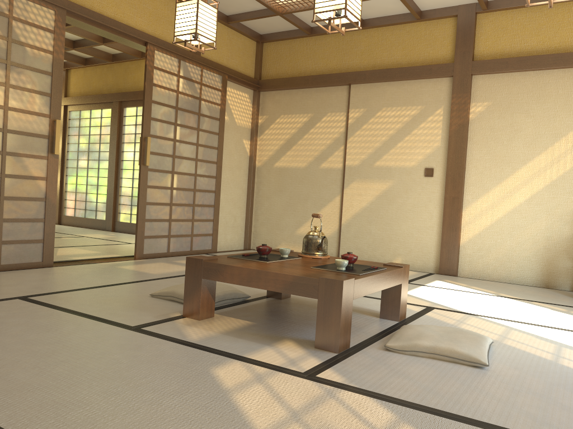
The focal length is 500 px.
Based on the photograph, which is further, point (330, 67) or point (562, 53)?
point (330, 67)

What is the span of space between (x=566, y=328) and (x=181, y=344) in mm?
2472

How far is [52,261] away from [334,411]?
3510mm

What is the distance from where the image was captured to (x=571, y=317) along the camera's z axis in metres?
3.60

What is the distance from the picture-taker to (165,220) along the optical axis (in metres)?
5.52

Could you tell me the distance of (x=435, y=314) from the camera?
3.37 m

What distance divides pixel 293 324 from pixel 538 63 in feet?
13.1

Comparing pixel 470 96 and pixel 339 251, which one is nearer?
pixel 470 96

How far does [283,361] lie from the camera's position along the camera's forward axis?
2193 mm

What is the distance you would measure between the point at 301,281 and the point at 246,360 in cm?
49

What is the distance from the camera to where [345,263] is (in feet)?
8.98

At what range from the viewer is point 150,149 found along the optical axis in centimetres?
527

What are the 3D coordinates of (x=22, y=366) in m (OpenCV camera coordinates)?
(-1.03, 0.59, 1.93)

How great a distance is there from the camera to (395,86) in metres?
5.93

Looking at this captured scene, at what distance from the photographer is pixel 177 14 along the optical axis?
11.9 ft

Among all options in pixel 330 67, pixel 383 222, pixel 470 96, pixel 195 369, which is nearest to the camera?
pixel 195 369

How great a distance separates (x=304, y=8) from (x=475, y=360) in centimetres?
458

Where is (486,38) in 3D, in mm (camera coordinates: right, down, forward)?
(2173, -1911, 5389)

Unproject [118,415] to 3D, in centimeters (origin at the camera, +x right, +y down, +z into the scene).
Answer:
(-53, 63, 156)

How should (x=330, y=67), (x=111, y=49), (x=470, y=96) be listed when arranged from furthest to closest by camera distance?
(x=111, y=49) > (x=330, y=67) > (x=470, y=96)

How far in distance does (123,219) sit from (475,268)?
5716 mm

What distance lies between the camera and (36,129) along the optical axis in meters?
4.19

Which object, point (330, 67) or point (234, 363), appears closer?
point (234, 363)
